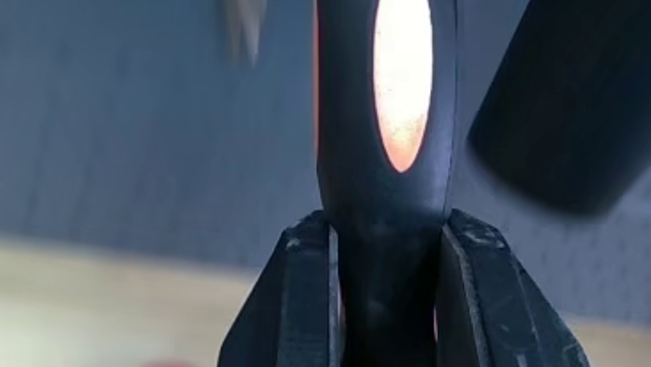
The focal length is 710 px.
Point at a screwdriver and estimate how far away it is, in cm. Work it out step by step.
Location: (386, 91)
Opposite edges: (317, 173), (449, 173)
Span in the image = 449 − 317 = 132 px
Real span ≈ 2.1 cm
Distance from the camera = focal length × real span / span in the image = 710 × 2.1 / 132 = 11.3 cm
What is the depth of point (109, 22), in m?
0.289
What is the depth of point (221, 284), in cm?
42.3
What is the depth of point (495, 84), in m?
0.248
